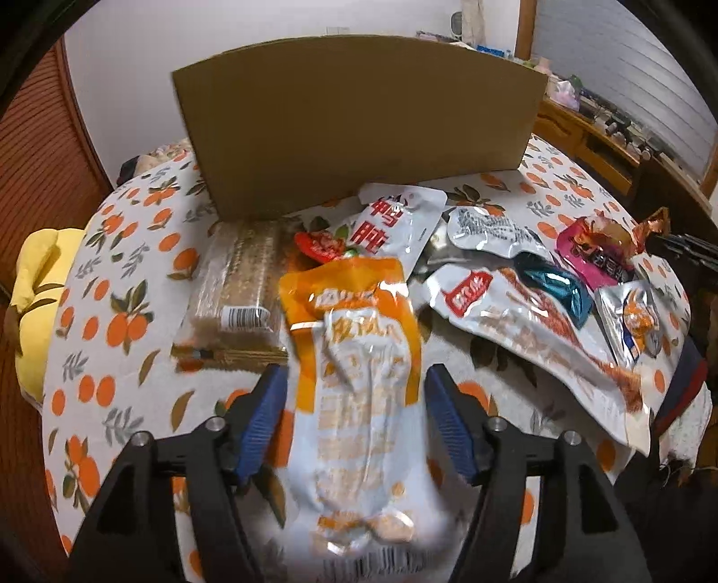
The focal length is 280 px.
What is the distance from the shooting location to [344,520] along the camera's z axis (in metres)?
0.085

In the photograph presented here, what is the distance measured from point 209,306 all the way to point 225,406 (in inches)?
1.91

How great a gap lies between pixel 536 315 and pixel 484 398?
5.0 cm

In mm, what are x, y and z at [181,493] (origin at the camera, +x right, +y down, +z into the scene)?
(-82, 91, 84)

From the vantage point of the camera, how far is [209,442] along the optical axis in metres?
0.064

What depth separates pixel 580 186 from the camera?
9.81 inches

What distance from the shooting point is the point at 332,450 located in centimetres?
10.3

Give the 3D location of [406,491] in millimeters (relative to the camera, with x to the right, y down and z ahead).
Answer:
(21, 80, 92)

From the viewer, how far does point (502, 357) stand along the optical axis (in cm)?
12.7

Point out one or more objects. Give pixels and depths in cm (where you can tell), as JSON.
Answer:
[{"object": "long white packet", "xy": [538, 341], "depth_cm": 11.4}, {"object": "clear wafer pack", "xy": [238, 292]}, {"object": "orange-and-white snack pouch", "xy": [359, 381], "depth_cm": 11.4}]

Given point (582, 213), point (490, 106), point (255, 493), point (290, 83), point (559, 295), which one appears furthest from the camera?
point (582, 213)

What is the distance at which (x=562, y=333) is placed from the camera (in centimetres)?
11.0

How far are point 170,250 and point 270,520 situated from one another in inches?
7.44

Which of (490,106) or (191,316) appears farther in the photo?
(490,106)

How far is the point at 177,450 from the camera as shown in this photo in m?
0.062

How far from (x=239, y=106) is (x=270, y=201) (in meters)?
0.072

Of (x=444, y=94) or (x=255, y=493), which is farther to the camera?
(x=444, y=94)

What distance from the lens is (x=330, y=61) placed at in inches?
4.26
